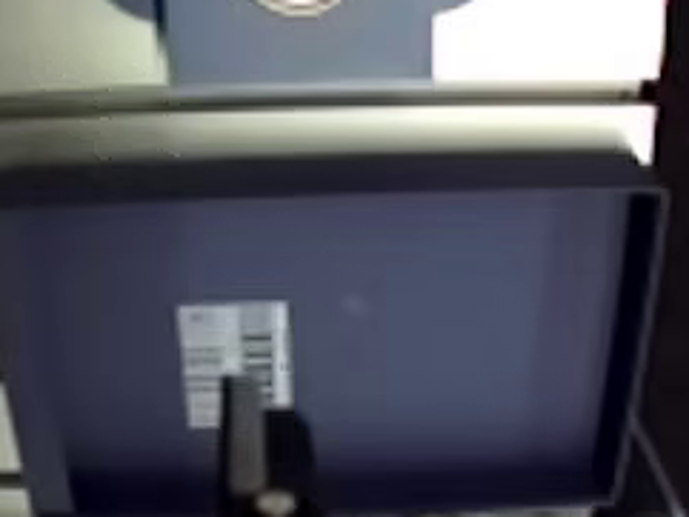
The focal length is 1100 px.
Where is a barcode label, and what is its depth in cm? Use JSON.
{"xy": [233, 332], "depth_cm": 36.6}
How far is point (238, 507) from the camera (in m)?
0.13
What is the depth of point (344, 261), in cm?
35.2
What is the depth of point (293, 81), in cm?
30.3
